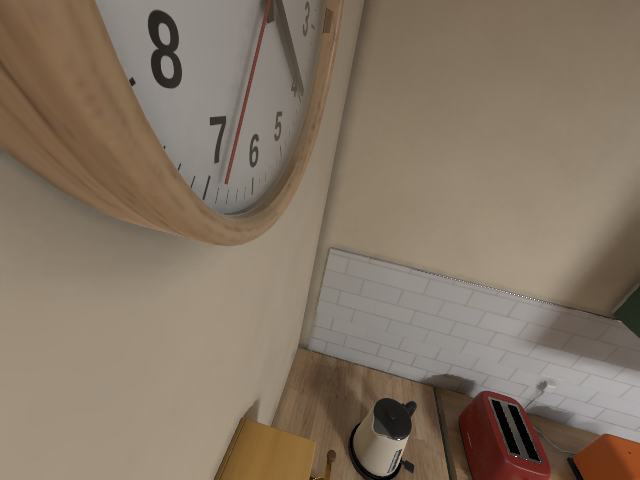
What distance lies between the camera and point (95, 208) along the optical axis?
4.26 inches

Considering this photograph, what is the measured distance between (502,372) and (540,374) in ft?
0.428

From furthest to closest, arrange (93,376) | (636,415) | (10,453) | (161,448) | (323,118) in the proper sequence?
(636,415), (323,118), (161,448), (93,376), (10,453)

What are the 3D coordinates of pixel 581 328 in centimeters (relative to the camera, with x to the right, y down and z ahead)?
(90.3, 30.6, 93.3)

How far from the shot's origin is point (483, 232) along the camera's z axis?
862 millimetres

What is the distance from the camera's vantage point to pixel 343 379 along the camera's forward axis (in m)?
1.145

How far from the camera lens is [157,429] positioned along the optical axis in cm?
20.2

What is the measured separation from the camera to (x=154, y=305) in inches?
6.42

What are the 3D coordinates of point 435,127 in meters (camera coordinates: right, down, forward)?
(0.324, -0.316, 0.759)

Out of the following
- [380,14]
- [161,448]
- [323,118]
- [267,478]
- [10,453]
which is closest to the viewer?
[10,453]

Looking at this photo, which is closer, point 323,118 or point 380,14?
point 323,118

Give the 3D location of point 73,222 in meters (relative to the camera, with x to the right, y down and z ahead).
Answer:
(-0.094, -0.007, 0.103)

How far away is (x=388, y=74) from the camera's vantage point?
28.57 inches

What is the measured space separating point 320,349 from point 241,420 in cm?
81.2

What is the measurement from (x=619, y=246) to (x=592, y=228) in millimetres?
102

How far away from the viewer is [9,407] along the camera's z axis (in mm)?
97

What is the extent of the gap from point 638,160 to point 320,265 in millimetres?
942

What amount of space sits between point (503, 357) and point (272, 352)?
95.3 cm

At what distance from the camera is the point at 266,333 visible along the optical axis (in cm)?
50.2

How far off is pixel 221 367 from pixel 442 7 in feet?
2.873

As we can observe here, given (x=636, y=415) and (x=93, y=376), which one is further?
(x=636, y=415)

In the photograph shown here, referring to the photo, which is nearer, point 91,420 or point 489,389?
point 91,420

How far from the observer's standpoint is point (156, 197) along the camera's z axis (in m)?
0.083
